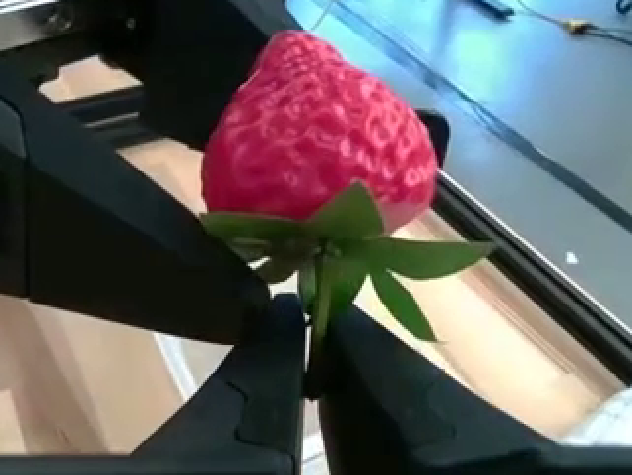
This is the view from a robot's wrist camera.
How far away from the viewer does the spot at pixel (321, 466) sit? Approximately 15.0 inches.
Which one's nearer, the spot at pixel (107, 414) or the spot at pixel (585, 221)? The spot at pixel (107, 414).
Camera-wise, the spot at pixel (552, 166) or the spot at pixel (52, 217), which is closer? The spot at pixel (52, 217).
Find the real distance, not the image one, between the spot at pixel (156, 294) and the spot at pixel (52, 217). Approximately 0.7 inches.
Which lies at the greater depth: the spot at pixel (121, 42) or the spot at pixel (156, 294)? The spot at pixel (121, 42).
